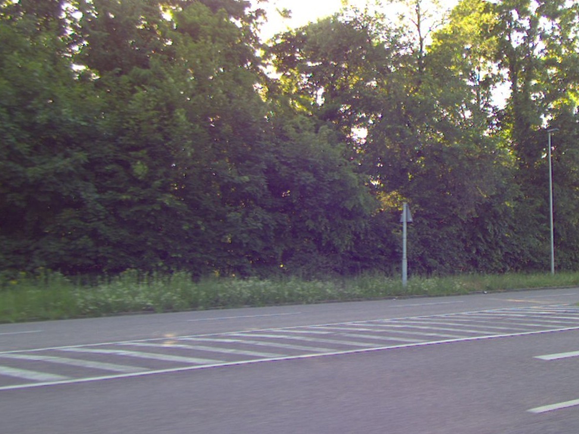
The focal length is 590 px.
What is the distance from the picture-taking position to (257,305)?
17.3m

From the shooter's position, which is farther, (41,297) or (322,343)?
(41,297)

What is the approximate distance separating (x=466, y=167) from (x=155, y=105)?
18350 mm

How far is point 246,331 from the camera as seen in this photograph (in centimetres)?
998

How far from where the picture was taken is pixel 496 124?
134ft

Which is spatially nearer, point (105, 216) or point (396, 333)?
point (396, 333)

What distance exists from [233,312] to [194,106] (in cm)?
1121

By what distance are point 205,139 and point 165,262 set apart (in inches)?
206

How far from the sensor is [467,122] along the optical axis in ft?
98.7

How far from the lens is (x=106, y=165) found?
21830mm

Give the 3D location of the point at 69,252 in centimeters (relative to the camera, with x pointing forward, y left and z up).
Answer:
(2225, 800, -125)

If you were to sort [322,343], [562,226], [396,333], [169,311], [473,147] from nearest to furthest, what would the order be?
[322,343] → [396,333] → [169,311] → [473,147] → [562,226]

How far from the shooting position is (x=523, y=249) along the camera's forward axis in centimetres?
3345

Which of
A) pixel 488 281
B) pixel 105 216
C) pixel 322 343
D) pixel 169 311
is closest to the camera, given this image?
pixel 322 343

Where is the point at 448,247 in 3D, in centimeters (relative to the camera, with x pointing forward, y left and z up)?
(3003, -830, -153)

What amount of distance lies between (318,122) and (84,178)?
13718 mm

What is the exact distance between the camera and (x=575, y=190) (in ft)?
123

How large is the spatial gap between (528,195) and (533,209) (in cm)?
214

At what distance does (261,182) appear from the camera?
23540 mm

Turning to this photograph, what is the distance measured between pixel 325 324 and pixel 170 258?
13.4m

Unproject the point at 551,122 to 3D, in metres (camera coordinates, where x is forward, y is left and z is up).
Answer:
(36.00, -16.62, 5.76)

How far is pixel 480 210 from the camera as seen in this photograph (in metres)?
32.5
